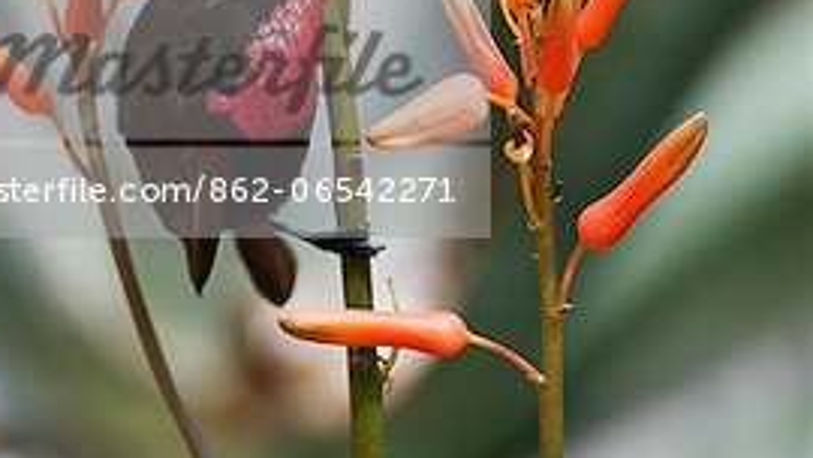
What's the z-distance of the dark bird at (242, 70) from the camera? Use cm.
56.3 cm

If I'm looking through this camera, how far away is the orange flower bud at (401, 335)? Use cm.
52.6 cm

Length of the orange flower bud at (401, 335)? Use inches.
1.9 in

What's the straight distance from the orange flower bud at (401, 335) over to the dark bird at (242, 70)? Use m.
0.066 m

